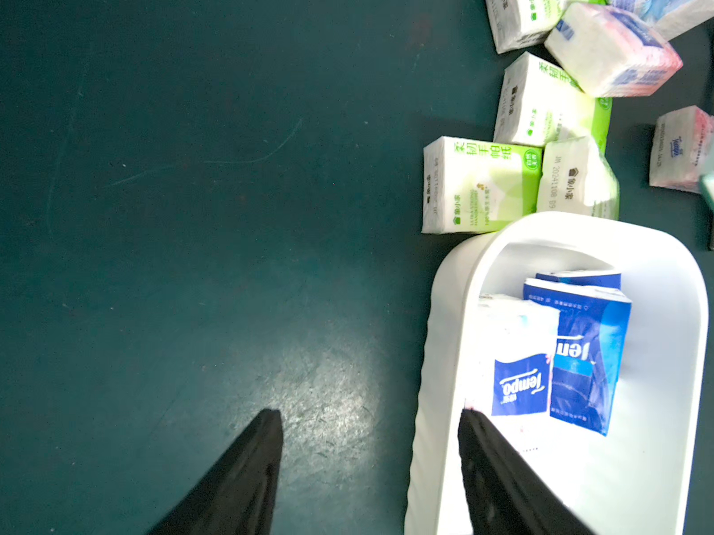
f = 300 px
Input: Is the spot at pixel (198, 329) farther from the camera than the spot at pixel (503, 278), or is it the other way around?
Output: The spot at pixel (503, 278).
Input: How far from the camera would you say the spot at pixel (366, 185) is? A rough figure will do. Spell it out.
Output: One hundred eighty-seven millimetres.
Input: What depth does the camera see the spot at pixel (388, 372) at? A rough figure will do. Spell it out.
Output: One hundred ninety-six millimetres.
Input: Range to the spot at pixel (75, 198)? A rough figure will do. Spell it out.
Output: One hundred sixty millimetres.
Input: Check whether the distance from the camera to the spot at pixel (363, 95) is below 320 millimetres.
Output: Yes.
